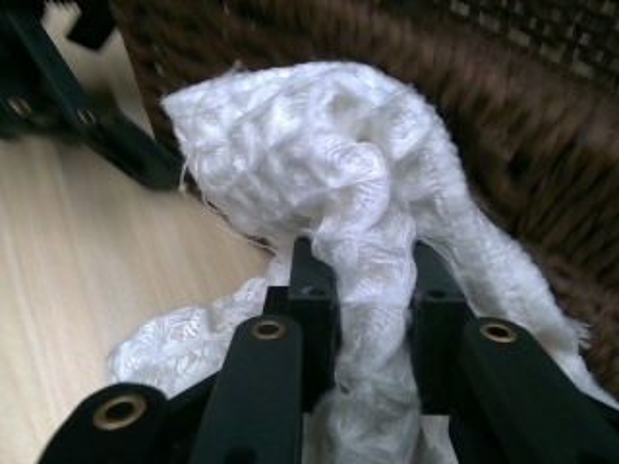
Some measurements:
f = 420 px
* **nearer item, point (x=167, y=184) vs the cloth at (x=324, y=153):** cloth at (x=324, y=153)
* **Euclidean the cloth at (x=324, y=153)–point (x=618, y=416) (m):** 0.063
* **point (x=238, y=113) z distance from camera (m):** 0.092
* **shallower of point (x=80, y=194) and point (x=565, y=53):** point (x=80, y=194)
